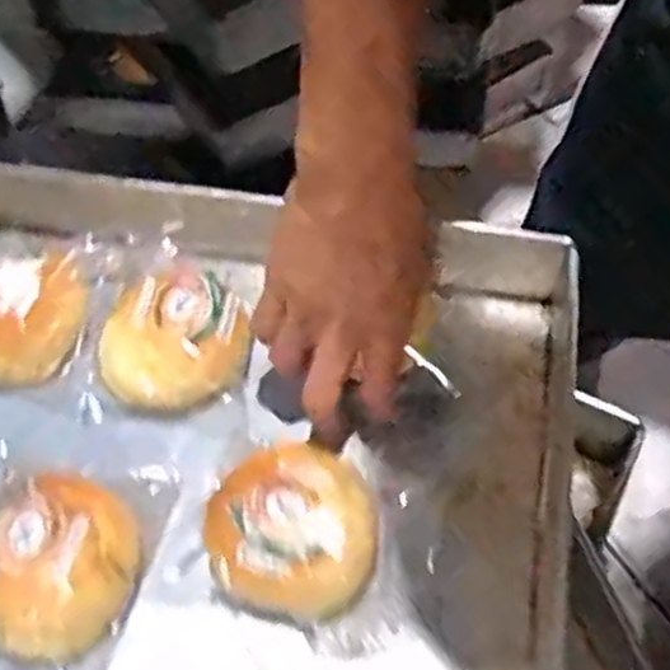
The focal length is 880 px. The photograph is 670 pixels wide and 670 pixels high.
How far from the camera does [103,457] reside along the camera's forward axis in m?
0.534

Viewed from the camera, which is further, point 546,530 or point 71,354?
point 71,354

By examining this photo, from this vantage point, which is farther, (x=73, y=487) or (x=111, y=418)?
(x=111, y=418)

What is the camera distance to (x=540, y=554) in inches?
19.32

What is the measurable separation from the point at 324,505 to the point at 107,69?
0.674 m

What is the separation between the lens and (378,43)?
399 mm

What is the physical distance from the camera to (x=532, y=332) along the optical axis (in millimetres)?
578

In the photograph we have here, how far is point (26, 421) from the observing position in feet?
1.783

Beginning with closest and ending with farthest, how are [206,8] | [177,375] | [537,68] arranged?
[177,375], [206,8], [537,68]

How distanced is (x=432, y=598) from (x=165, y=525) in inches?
6.21

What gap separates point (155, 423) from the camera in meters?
0.552

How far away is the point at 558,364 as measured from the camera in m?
0.561

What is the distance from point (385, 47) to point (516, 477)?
25.9 centimetres

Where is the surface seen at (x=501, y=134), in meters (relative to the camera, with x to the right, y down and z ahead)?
(0.200, -0.241, 1.060)

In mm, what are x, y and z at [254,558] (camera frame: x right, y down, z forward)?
(-41, 114, 450)

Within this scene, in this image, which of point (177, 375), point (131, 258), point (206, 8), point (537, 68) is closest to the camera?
point (177, 375)

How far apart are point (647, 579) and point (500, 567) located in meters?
0.320

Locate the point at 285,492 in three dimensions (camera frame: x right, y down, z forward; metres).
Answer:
(-0.026, 0.082, 0.460)

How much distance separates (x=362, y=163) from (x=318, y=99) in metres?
0.038

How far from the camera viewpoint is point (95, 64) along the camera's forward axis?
95.3 cm

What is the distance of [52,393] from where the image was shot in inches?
21.99

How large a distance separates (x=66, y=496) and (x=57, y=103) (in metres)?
0.605

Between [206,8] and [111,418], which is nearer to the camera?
[111,418]
